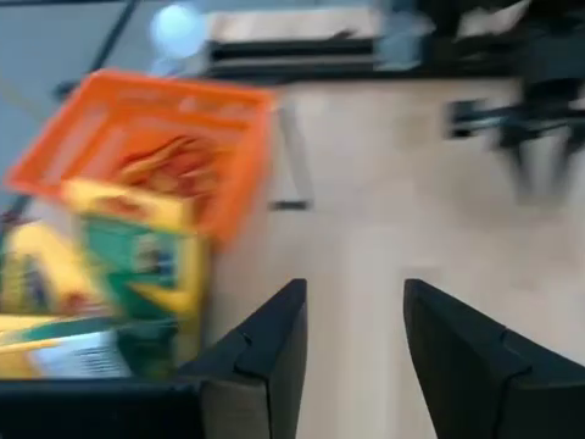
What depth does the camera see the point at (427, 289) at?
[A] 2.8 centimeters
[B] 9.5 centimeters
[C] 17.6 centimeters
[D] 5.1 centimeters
B
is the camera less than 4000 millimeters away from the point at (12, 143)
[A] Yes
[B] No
A
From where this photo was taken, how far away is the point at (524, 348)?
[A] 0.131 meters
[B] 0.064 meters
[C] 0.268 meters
B
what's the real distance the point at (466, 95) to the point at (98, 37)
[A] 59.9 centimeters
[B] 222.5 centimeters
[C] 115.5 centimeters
B
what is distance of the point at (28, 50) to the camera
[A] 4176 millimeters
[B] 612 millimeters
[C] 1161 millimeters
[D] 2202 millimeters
D
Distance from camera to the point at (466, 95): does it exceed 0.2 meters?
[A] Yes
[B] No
A
